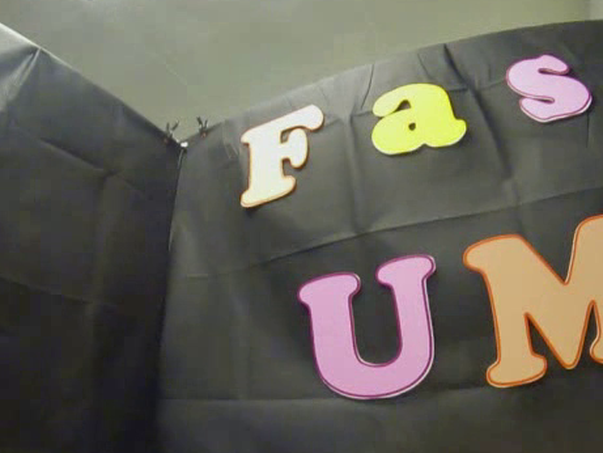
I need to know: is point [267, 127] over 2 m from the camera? no
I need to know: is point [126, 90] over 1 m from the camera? yes
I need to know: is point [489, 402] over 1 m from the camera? no
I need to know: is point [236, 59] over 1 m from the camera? yes
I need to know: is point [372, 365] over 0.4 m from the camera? yes
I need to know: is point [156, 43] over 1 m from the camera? yes
